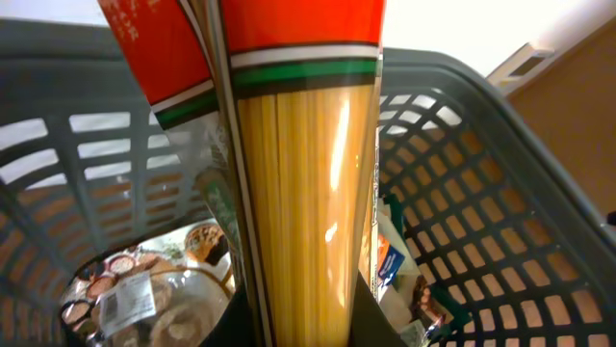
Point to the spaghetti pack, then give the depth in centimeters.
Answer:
[303,222], 5.7 centimeters

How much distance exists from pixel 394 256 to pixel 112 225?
254 millimetres

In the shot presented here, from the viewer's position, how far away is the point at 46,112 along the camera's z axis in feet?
0.481

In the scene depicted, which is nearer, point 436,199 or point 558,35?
point 436,199

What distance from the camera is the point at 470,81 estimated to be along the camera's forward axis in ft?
1.006

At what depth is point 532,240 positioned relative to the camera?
296mm

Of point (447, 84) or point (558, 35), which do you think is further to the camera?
point (558, 35)

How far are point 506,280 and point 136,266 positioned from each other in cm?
36.2

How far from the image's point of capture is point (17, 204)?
0.175 m

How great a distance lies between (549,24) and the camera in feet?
1.724

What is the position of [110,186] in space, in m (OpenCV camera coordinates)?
(-0.138, 0.009, 0.216)

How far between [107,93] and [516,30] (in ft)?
1.911

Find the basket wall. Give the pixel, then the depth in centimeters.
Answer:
(462, 183), 34.2 centimeters

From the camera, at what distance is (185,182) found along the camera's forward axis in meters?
0.254

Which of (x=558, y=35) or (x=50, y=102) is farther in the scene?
(x=558, y=35)

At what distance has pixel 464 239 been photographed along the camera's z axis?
1.138ft

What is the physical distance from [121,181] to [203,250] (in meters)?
0.104

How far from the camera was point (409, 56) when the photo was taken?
26.5 centimetres

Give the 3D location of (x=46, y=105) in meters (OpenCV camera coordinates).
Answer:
(-0.122, -0.032, 0.144)
